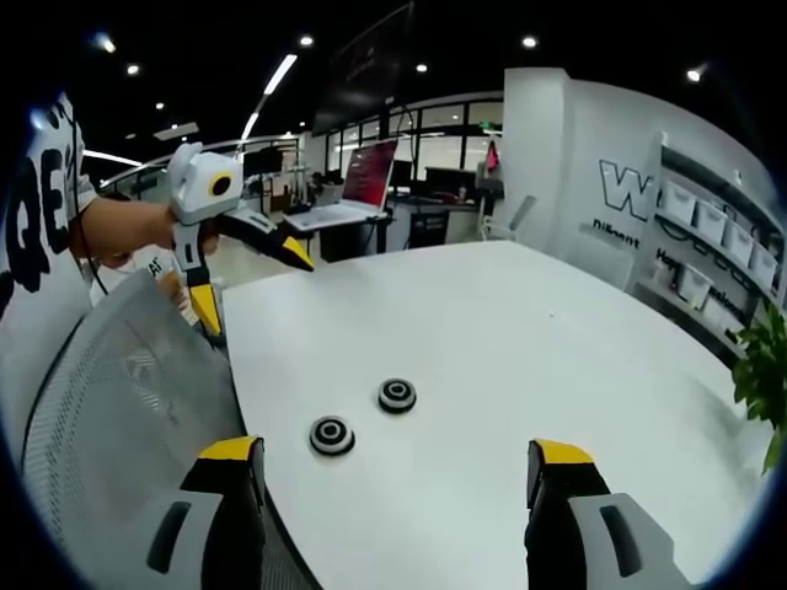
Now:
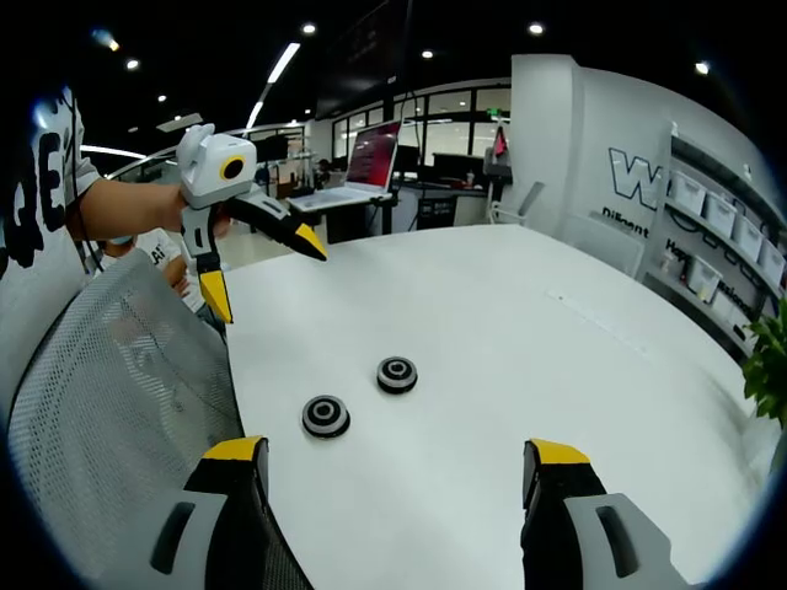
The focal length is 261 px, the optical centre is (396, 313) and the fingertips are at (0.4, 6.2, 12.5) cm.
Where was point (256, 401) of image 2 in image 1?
[262, 419]
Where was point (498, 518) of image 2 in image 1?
[499, 527]
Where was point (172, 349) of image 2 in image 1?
[171, 365]
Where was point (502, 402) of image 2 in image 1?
[497, 419]
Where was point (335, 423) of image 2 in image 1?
[341, 443]
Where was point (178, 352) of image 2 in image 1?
[178, 367]
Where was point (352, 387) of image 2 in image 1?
[354, 407]
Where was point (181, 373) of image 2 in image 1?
[182, 388]
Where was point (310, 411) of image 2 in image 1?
[317, 430]
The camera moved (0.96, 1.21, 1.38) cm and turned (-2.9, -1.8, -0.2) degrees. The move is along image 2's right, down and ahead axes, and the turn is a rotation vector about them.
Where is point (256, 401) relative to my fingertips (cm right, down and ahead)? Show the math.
Same point in image 1: (262, 419)
Lens distortion: significant, but it mostly cancels in the depth
With the camera's turn undone = (262, 419) rotated by (2.9, 1.8, 0.2) degrees = (274, 402)
Shift in x = 274 - 256 = 18 px
Pixels from centre = 274 - 396 = -122 px
Depth = (focal length * move right - pixels from centre * move ahead) / shift = (261 * 0.96 - (-122) * 1.38) / 18 = (250.56 - (-168.36)) / 18 = 418.92 / 18 = 23.3 cm
Right of the camera ~ -14.6 cm
Down from the camera ~ 9.2 cm
Offset = (right, down, depth) - fingertips = (-14.6, 9.2, 23.3) - (0.4, 6.2, 12.5) = (-15.0, 3.0, 10.8) cm
If I closed now, would that point be between the fingertips? no
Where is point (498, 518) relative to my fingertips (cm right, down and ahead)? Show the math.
Same point in image 1: (499, 527)
Lens distortion: too large to triangulate
Depth by eye ~ 15.5 cm
Right of the camera ~ 8.5 cm
Down from the camera ~ 17.1 cm
Offset = (right, down, depth) - fingertips = (8.5, 17.1, 15.5) - (0.4, 6.2, 12.5) = (8.1, 10.9, 3.0) cm
If I closed now, would that point be between the fingertips? no
